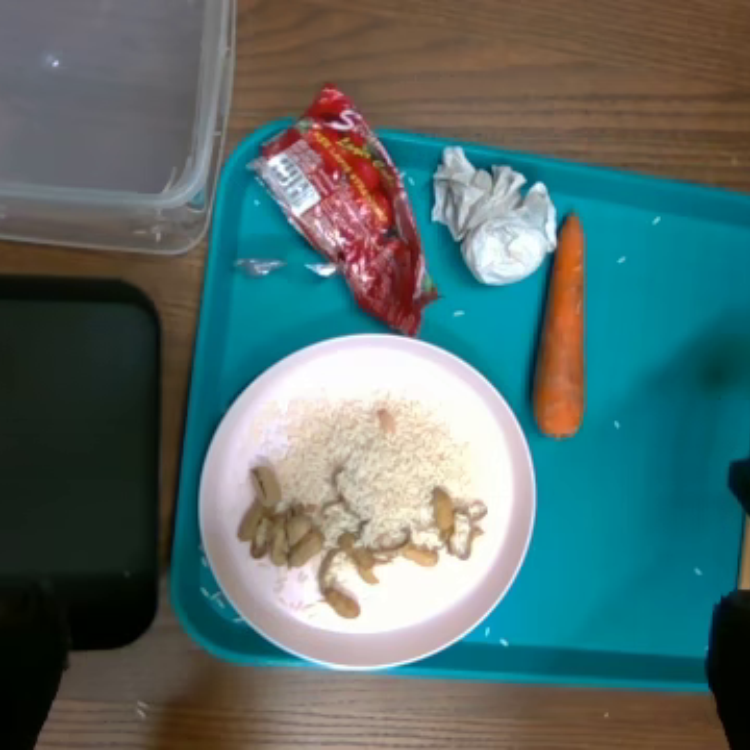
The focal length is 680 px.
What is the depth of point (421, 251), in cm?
37.8
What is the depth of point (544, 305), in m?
0.402
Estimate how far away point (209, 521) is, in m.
0.367
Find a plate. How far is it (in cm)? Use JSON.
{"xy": [432, 603], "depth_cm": 39.1}
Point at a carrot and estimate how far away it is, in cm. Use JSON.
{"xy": [561, 361], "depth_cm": 38.3}
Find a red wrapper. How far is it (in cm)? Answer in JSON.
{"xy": [326, 167], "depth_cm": 36.7}
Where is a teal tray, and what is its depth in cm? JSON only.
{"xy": [603, 615], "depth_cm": 41.5}
